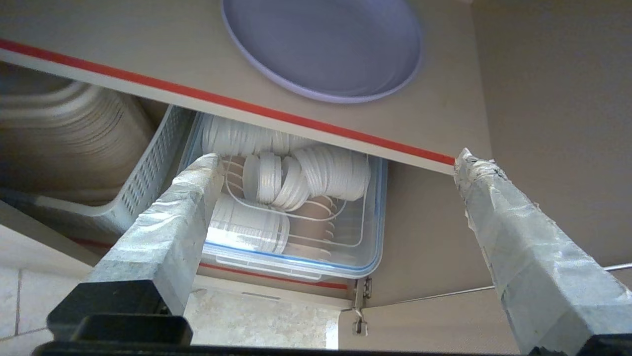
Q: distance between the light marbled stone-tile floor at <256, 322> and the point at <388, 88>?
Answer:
56.0cm.
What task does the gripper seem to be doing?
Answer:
Handling dishes in a cupboard
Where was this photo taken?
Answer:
It looks into an open cupboard with shelves, above a light tiled floor.
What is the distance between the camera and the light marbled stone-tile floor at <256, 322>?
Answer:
66.1cm.
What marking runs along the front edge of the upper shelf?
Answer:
A red stripe runs along the shelf's front edge.
